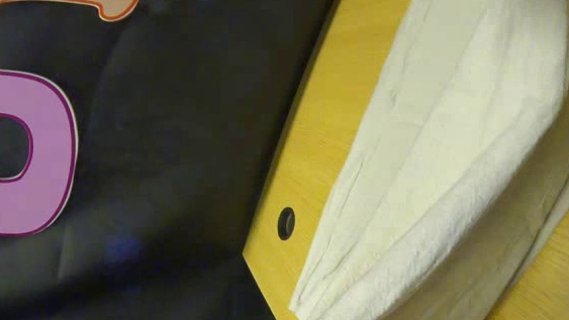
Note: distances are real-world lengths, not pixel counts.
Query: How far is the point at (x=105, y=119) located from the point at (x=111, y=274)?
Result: 0.304m
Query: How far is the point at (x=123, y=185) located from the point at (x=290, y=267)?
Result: 0.312m
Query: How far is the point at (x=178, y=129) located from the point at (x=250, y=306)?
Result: 0.449m
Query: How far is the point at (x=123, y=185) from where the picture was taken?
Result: 0.484m
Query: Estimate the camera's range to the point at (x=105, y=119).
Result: 0.443m
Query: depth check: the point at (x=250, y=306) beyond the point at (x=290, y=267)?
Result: yes
